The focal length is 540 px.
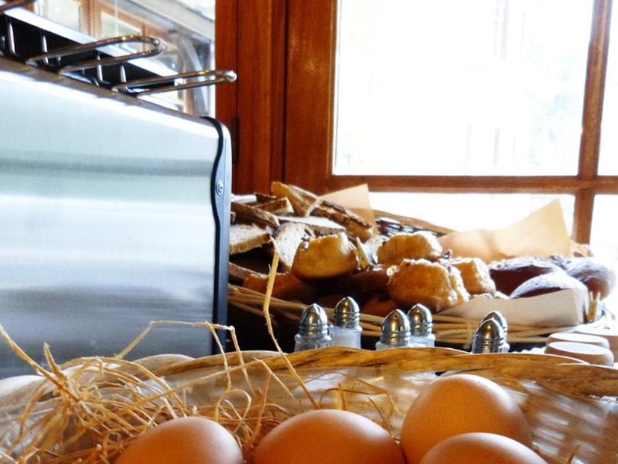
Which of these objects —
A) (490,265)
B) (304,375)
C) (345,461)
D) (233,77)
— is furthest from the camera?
(490,265)

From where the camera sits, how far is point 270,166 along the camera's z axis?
1637mm

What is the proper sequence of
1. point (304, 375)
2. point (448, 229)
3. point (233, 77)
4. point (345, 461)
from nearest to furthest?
1. point (345, 461)
2. point (304, 375)
3. point (233, 77)
4. point (448, 229)

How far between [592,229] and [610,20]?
1.69 ft

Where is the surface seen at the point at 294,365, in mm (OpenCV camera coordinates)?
(-9, 81, 328)

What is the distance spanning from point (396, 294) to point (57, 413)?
0.51 m

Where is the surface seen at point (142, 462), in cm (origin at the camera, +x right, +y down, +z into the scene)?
(-8, 11, 25)

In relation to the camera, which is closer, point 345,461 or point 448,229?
point 345,461

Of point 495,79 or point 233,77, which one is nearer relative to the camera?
point 233,77

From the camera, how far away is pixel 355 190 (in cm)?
132

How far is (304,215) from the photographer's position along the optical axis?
1111mm

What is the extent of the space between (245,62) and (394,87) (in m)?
0.44

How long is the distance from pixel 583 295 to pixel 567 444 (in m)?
0.50

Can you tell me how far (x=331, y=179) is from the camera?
160 centimetres

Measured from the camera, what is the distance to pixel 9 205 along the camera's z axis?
1.17 feet

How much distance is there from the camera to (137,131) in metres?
0.47

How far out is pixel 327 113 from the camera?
157 cm

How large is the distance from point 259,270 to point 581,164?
38.3 inches

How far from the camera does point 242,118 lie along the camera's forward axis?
5.34 feet

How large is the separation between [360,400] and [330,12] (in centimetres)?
140

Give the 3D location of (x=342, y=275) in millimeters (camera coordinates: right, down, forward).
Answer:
(48, 63, 784)

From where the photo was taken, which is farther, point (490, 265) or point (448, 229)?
point (448, 229)

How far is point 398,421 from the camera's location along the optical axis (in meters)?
0.34
